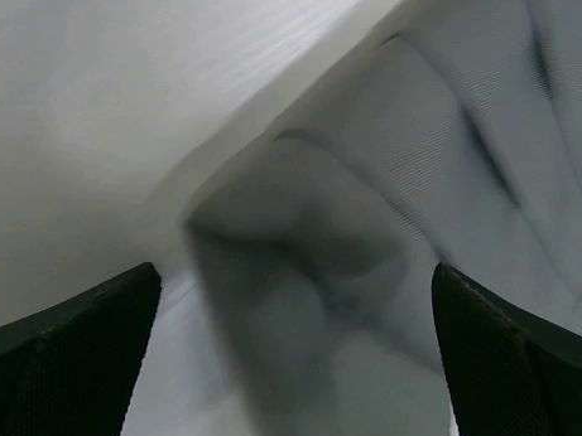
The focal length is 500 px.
[request] Is the spot at column 241, row 256 less than 300 mm from the camera? Return a boolean.
[reply] true
[request] Is the spot at column 219, row 187 less than 70 mm from the camera? Return a boolean.
[reply] false
[request] Is the spot at column 297, row 58 less than 81 mm from the camera? Return a boolean.
[reply] false
[request] Is the spot at column 118, row 364 less than 180 mm from the camera? Return a boolean.
[reply] true
